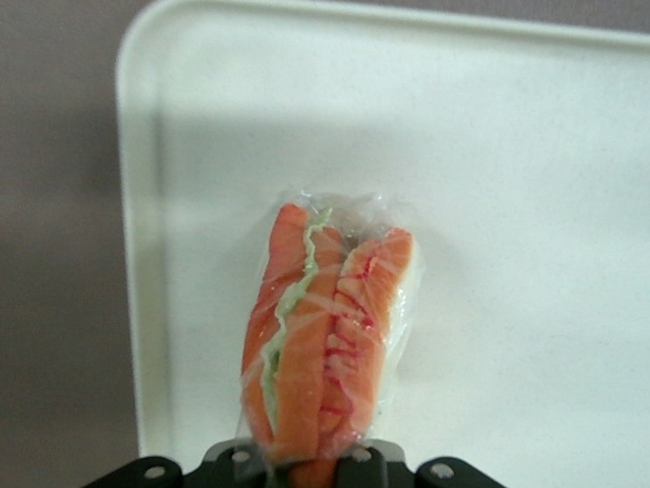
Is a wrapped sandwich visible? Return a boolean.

True

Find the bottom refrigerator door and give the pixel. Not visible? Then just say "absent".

absent

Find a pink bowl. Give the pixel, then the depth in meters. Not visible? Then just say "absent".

absent

